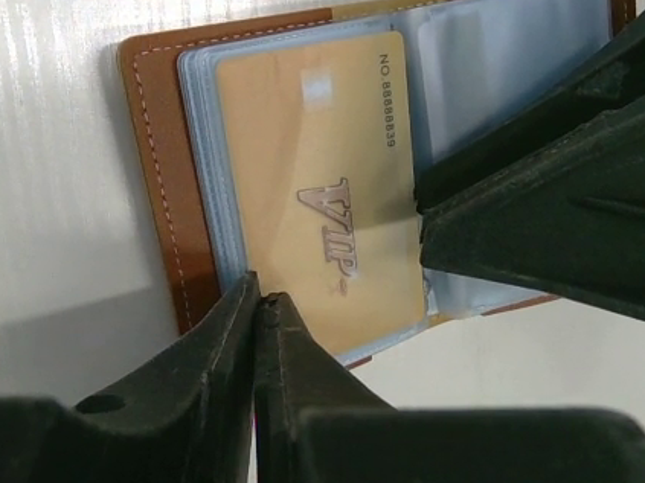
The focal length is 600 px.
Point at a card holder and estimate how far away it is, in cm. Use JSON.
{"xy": [148, 57], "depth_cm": 13.1}
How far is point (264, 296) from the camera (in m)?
0.15
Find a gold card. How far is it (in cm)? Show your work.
Position in the image: (317, 128)
Endpoints: (307, 46), (357, 347)
Size in pixels = √((357 − 307)² + (347 − 46)²) = 305 px
Actual size ≈ 8.3 cm
Depth = focal length × actual size ÷ size in pixels = 600 × 8.3 ÷ 305 = 16.3 cm
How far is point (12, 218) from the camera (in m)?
0.13
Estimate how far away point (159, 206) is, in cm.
13.9
